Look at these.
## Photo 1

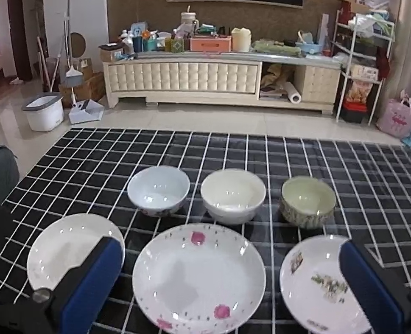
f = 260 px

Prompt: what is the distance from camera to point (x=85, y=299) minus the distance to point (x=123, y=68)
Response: -165.9 cm

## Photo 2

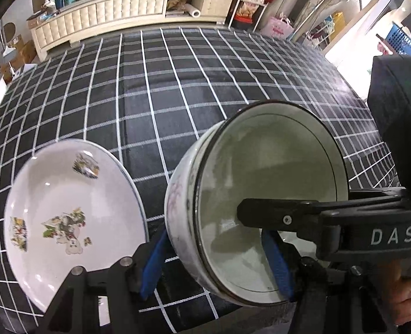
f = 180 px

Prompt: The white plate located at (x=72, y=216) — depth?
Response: 14.1 cm

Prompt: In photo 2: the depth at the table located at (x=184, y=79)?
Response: 28.0 cm

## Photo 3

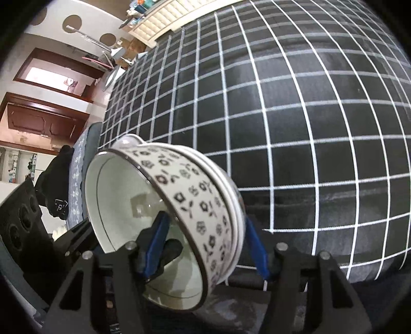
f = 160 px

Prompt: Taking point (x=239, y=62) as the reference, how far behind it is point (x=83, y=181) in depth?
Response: 37.7 cm

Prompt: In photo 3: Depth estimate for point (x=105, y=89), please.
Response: 126.1 cm

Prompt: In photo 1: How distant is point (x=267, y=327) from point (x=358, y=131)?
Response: 175.5 cm

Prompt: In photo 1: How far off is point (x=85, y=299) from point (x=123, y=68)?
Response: 191.0 cm

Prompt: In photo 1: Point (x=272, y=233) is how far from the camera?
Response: 43.8 cm

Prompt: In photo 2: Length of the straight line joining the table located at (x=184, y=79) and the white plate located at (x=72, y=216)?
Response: 26.2 cm

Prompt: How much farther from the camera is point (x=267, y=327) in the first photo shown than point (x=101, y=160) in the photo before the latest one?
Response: 15.0 cm

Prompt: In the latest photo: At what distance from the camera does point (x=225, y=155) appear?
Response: 18.9 cm

